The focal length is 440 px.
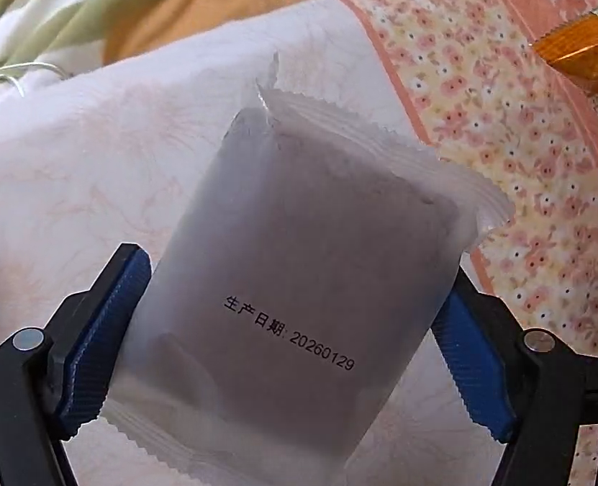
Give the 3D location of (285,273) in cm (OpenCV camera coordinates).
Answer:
(-0.3, 0.6, 9.2)

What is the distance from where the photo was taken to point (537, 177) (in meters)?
0.227

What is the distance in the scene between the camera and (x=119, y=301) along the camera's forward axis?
9.3 cm

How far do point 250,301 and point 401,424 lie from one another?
0.471 ft

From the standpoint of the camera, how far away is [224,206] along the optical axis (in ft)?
0.309

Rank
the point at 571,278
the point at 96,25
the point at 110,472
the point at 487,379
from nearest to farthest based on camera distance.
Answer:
1. the point at 487,379
2. the point at 110,472
3. the point at 571,278
4. the point at 96,25

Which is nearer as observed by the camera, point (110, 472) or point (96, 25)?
point (110, 472)

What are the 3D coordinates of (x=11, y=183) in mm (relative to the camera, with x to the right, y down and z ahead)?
(-162, -25, 210)

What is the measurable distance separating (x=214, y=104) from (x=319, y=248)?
0.165m

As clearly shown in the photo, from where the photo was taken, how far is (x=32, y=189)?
0.691 ft

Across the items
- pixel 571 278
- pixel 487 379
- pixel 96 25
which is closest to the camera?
pixel 487 379

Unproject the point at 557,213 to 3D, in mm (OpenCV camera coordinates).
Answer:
(147, -9, 223)

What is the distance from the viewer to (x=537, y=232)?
0.725ft

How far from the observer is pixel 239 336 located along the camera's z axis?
0.296 feet

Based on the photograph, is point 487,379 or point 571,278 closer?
point 487,379

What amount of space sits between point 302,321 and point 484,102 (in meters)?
0.207

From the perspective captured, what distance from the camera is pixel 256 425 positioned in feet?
0.302

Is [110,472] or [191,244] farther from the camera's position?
[110,472]

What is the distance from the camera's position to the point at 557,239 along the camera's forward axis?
220mm

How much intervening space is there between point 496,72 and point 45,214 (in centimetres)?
27.9

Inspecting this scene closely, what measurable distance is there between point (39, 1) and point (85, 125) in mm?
376

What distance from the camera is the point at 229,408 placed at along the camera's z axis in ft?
0.298

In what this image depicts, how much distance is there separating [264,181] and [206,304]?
29 millimetres
